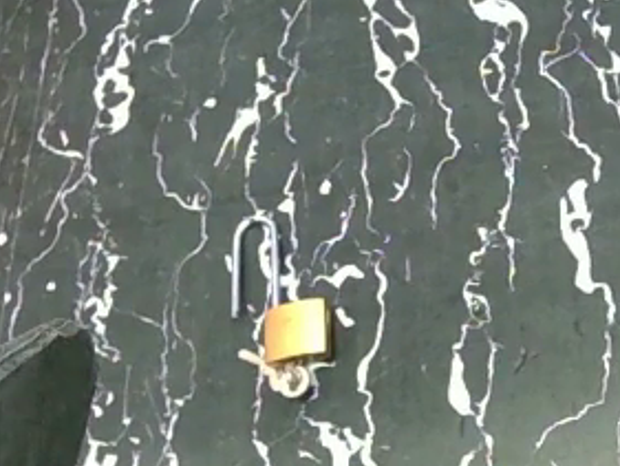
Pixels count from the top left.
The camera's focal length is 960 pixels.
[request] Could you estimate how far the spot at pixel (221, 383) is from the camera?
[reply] 44.8 cm
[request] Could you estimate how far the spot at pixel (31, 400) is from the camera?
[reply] 12.9 cm
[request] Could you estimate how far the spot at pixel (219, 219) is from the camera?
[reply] 48.5 cm
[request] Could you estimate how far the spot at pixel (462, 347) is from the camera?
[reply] 40.9 cm
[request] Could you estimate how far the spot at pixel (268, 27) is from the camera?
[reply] 52.0 cm
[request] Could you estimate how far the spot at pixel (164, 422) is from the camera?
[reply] 45.2 cm
